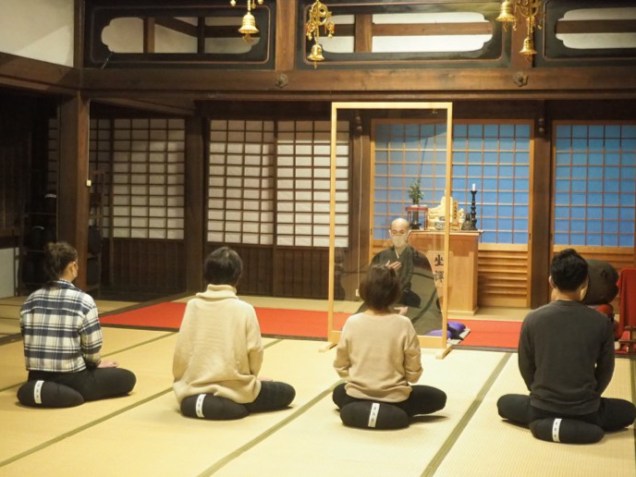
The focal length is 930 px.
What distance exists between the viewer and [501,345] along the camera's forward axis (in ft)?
21.7

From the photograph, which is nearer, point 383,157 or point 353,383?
point 353,383

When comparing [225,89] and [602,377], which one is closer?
[602,377]

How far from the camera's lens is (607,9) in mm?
8289

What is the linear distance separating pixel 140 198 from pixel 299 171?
5.83 feet

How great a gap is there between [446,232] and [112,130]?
4.82m

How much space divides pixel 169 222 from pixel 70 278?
522cm

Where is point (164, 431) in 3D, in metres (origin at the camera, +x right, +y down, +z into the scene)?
(-0.68, 0.85, 4.08)

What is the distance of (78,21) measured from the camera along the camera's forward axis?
7754 mm

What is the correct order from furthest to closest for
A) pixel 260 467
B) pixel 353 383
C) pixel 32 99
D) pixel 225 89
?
pixel 32 99 > pixel 225 89 > pixel 353 383 > pixel 260 467

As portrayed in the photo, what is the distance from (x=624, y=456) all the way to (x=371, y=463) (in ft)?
3.43

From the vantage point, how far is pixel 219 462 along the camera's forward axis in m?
3.60

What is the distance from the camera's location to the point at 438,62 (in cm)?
710

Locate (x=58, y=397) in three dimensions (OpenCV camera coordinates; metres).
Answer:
(-1.24, 0.76, 4.44)

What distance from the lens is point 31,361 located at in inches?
175

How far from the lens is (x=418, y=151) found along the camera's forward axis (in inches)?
255

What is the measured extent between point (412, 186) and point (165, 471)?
10.9ft

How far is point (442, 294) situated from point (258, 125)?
3636mm

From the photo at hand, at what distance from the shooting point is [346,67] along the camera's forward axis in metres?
7.26

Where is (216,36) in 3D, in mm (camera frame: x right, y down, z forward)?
(-1019, -2033, 9352)

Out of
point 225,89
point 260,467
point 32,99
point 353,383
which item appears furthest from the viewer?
point 32,99

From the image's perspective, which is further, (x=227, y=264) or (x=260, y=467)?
(x=227, y=264)

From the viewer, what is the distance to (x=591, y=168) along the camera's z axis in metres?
8.48
